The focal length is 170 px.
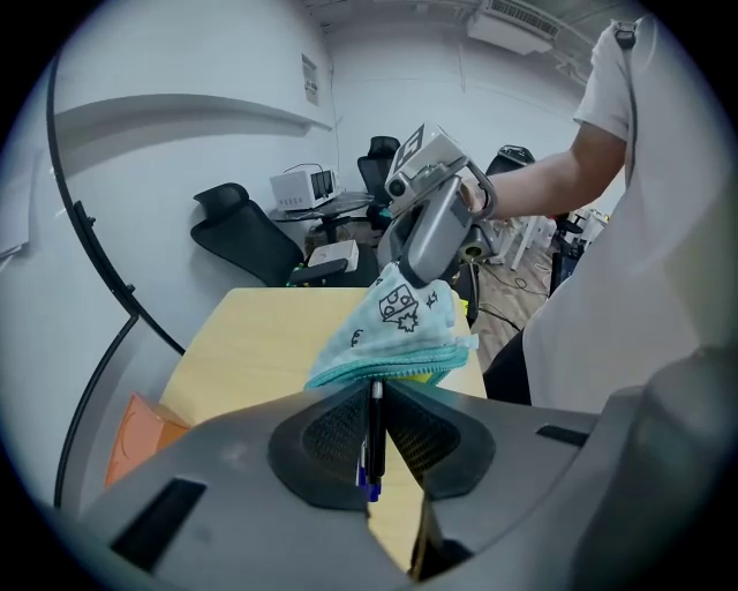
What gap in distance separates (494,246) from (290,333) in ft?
1.146

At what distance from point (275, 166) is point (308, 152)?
67.5 cm

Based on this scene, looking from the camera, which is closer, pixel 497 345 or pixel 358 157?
pixel 497 345

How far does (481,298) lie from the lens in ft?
4.281

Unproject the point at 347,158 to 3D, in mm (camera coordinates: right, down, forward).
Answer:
(-321, -1940, 2095)

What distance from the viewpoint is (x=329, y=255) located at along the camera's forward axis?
91.9cm

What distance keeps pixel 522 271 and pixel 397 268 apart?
7.200 ft

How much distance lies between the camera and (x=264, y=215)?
0.916 meters

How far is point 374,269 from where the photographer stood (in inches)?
35.95

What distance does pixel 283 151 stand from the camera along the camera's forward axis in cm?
114.7

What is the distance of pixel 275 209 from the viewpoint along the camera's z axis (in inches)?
44.95

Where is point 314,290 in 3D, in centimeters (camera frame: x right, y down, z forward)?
(-13.1, -1.1, 39.8)

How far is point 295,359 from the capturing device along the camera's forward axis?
10.79 inches

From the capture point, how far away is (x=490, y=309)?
121.7 centimetres

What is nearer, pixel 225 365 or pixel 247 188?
pixel 225 365

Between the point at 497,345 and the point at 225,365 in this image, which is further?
the point at 497,345

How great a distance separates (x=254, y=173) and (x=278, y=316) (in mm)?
1196
